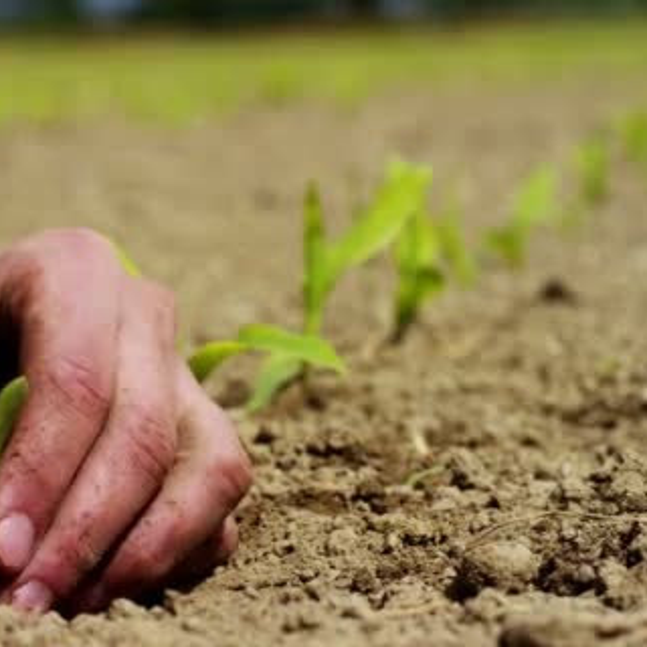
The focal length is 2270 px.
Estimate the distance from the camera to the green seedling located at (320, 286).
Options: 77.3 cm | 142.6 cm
77.3 cm
